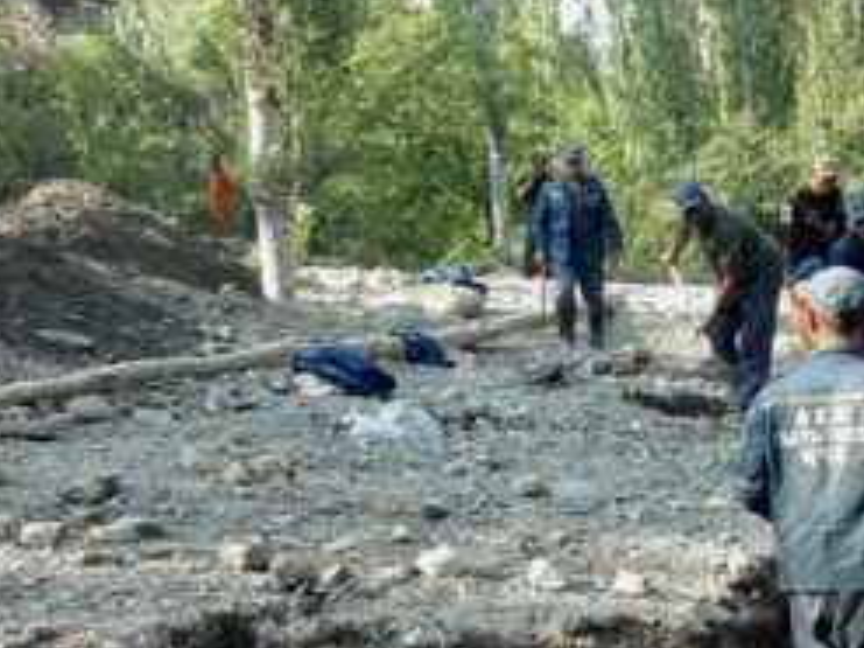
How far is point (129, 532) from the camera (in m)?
5.594
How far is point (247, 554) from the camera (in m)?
5.262
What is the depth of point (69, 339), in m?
9.750
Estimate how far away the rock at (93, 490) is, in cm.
619.3
